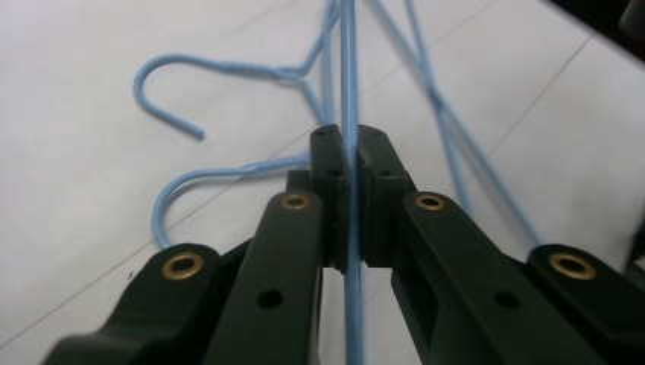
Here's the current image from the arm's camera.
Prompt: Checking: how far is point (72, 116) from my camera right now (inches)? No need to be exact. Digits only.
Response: 7

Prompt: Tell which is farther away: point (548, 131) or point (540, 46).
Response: point (540, 46)

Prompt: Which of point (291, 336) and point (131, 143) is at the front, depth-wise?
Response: point (291, 336)

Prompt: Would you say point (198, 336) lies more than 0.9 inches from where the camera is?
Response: yes

